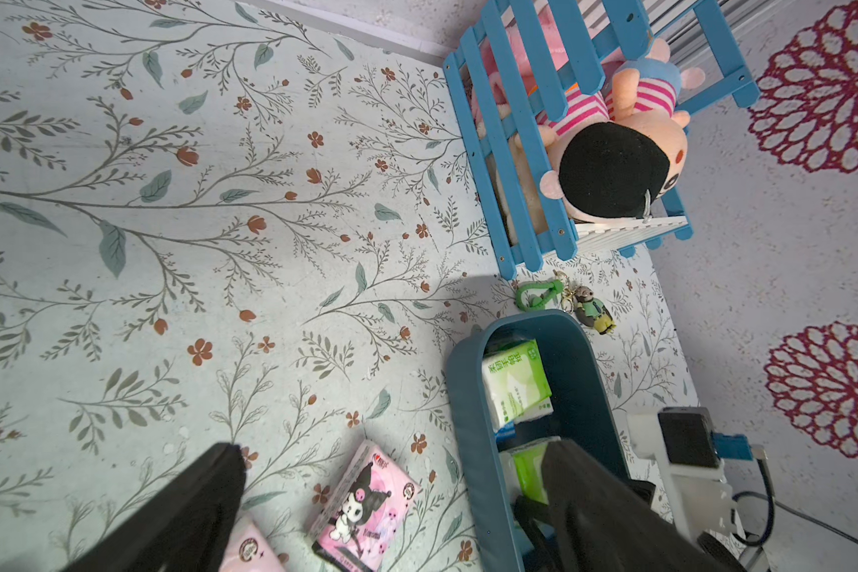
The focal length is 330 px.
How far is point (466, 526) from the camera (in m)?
0.310
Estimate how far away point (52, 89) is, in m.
0.251
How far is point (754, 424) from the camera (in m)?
0.540
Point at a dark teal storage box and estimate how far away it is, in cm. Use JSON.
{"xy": [580, 421], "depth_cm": 37.5}
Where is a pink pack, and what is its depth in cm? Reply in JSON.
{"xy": [353, 527], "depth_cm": 23.9}
